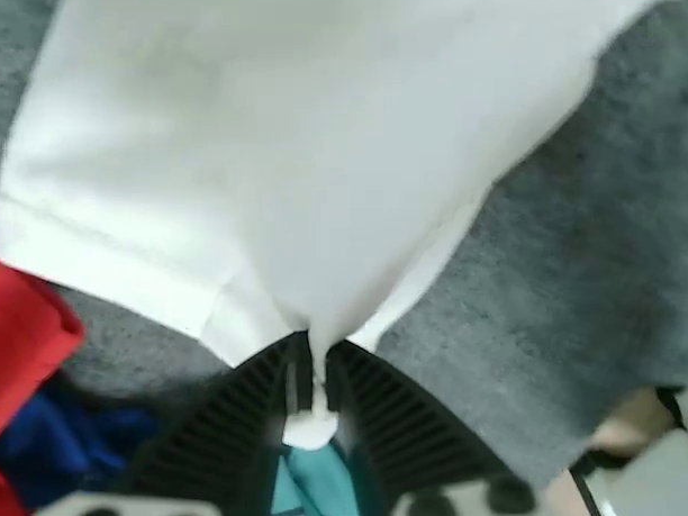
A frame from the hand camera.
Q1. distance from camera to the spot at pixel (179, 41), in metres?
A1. 0.153m

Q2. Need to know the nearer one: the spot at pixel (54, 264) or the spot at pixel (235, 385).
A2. the spot at pixel (235, 385)

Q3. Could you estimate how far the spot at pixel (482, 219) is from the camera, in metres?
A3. 0.185m

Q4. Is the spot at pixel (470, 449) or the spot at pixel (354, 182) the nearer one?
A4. the spot at pixel (470, 449)

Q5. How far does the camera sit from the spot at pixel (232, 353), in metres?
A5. 0.186m

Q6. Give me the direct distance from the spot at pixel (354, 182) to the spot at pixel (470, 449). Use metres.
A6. 0.100m

